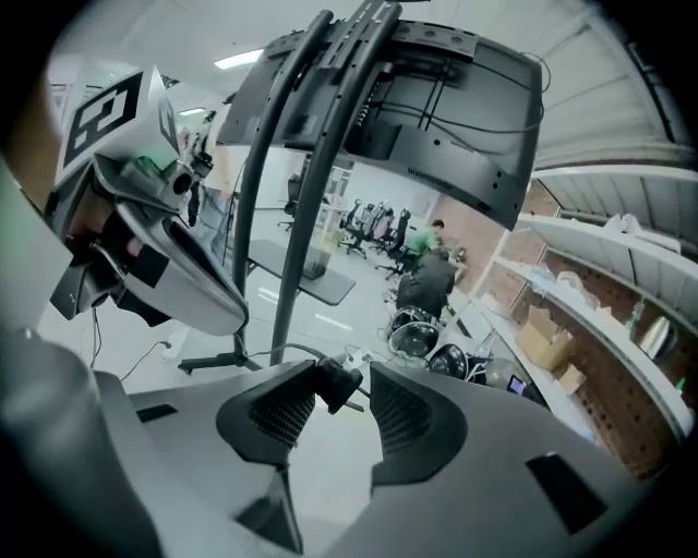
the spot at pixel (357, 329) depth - 1.35 meters
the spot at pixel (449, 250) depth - 2.50 meters
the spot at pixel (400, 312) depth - 1.29 meters
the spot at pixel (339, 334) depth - 1.23 meters
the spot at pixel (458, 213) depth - 3.14 meters
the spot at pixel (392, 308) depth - 1.79 meters
